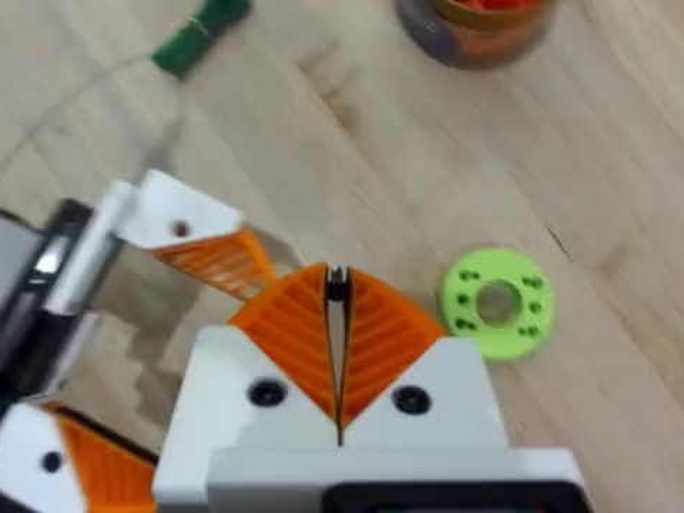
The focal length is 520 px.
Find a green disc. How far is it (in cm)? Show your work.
Location: (498, 291)
Edges: (450, 268), (546, 335)
Size in pixels = √((546 − 450)² + (335 − 268)²) = 117 px
True size ≈ 9.4 cm
Distance = focal length × true size ÷ size in pixels = 520 × 9.4 ÷ 117 = 41.8 cm
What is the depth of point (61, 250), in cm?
24.7
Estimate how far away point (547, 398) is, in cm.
44.0
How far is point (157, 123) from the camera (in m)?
0.453
